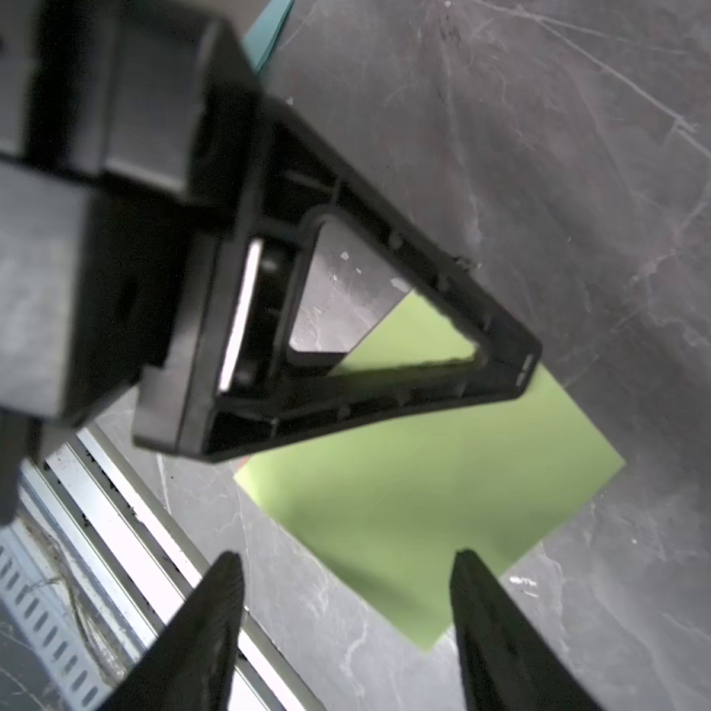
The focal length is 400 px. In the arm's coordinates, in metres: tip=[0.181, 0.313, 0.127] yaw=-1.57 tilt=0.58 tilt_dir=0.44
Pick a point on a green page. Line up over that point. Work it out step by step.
Green page: pixel (390, 495)
Going straight down, the gripper lands at: (346, 552)
Gap right in the picture ≈ 0.012 m
Gap up in the picture ≈ 0.015 m
Picture right, in the arm's axes = (cos(yaw), sin(yaw)) = (cos(-1.57), sin(-1.57)) = (0.001, -1.000)
Picture up, in the arm's axes = (-sin(yaw), cos(yaw)) = (1.000, 0.001)
Move = gap right × picture right + gap up × picture up = 0.012 × (0.001, -1.000) + 0.015 × (1.000, 0.001) = (0.015, -0.012) m
Target = tip + move = (0.181, 0.313) + (0.015, -0.012) = (0.196, 0.301) m
Distance to move = √(0.015² + (-0.012)²) = 0.019 m
Lined up before the move (within 0.02 m)? 0.019 < 0.02, so yes
